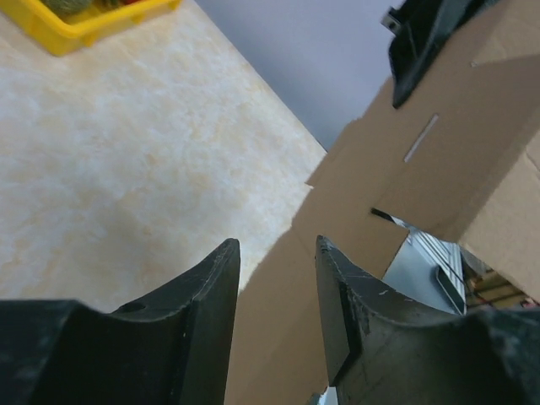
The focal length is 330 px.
(1) What's the distance from my viewpoint to the point at (504, 70)?
Solution: About 15.0 cm
(2) Need depth of the point at (459, 181) from the camera.
Solution: About 13.9 cm
(3) Now find how far the point at (344, 348) is from the point at (504, 70).
Solution: About 14.9 cm
(4) Distance of the point at (344, 348) from the lens?
Solution: About 7.9 cm
